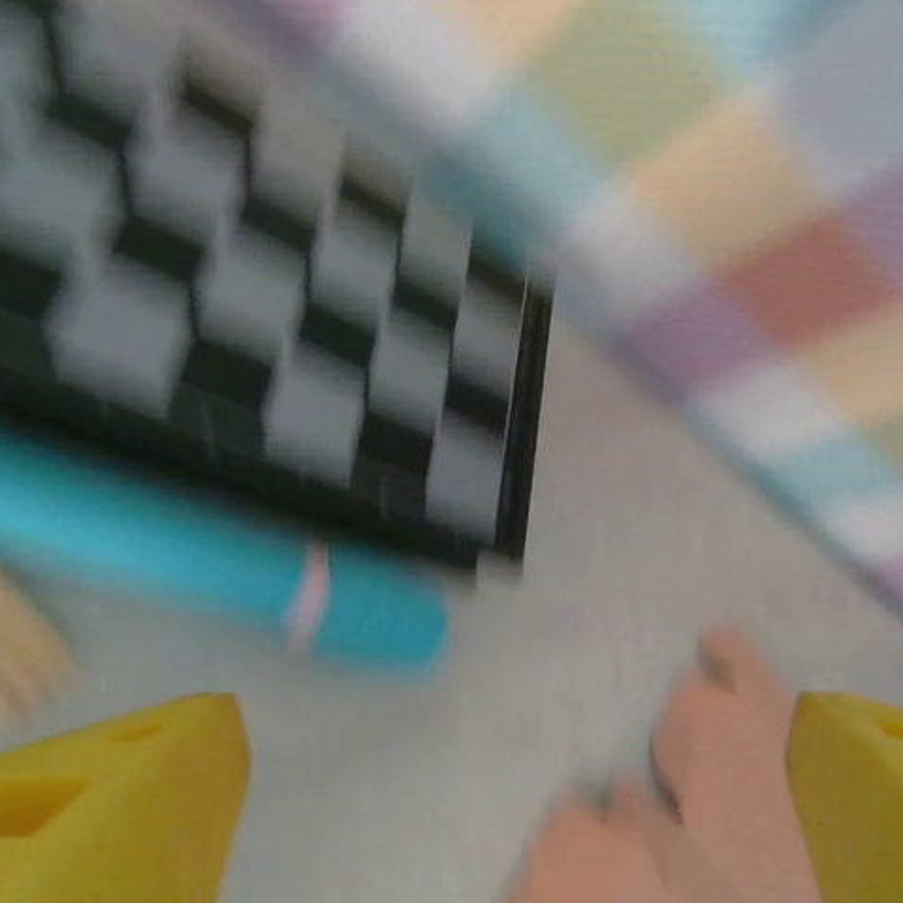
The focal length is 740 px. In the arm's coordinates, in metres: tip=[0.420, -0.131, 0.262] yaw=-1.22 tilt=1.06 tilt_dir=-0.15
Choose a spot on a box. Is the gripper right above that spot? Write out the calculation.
Box: at (710, 791)
Where the gripper would land: (68, 763)
Gap right in the image ~ 0.362 m
Gap up in the image ~ -0.013 m
Image right, in the arm's axes = (cos(yaw), sin(yaw)) = (cos(-1.22), sin(-1.22)) = (0.344, -0.939)
Image up, in the arm's axes = (-sin(yaw), cos(yaw)) = (0.939, 0.344)
Move = gap right * image right + gap up * image up = 0.362 * (0.344, -0.939) + (-0.013) * (0.939, 0.344) = (0.112, -0.344) m
Target = tip + move = (0.420, -0.131) + (0.112, -0.344) = (0.532, -0.475) m
Distance to move = sqrt(0.112**2 + (-0.344)**2) = 0.362 m
Lined up (within 0.02 m)? 0.362 >= 0.02, so no
